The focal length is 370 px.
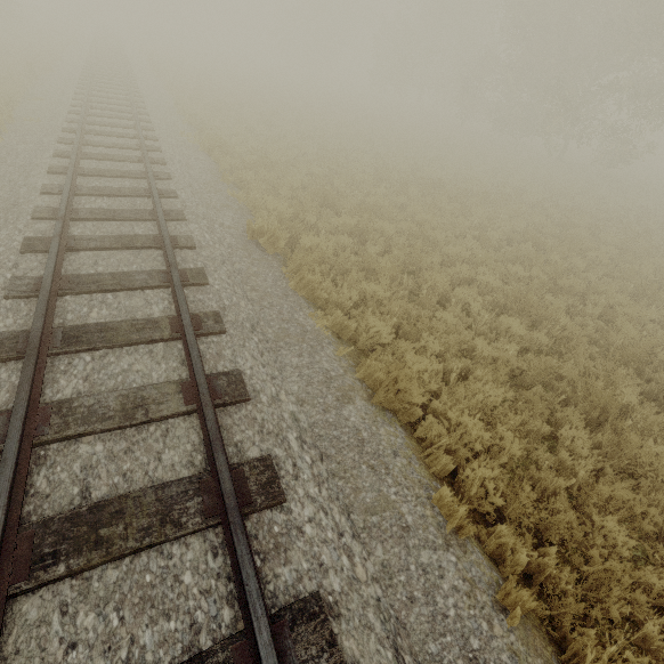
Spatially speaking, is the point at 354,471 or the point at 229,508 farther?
the point at 354,471

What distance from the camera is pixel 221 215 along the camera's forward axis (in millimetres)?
8341

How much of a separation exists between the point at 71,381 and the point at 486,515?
4848 millimetres

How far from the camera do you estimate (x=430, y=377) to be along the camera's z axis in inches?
225

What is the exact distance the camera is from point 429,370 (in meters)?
5.46

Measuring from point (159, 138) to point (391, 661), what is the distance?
13913 millimetres

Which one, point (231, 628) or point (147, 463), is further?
point (147, 463)

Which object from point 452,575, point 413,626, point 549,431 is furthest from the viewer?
point 549,431

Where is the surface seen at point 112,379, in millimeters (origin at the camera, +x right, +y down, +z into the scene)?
(-2397, 513, 4032)

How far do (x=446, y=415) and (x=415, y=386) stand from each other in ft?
2.37

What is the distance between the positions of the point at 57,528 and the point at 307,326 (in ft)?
12.0

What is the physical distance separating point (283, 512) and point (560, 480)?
339 centimetres

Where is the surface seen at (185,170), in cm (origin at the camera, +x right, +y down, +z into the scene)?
(-408, -451, 1013)

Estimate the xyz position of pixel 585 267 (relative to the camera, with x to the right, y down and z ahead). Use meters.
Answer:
(7.70, -1.96, 10.92)

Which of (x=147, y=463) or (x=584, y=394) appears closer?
(x=147, y=463)

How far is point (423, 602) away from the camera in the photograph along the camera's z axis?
3042mm

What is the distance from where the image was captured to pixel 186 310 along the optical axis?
4.81m

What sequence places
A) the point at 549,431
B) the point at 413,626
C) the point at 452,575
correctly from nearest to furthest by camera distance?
the point at 413,626 < the point at 452,575 < the point at 549,431

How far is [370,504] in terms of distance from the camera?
11.8ft

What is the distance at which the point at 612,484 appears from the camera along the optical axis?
16.0 ft
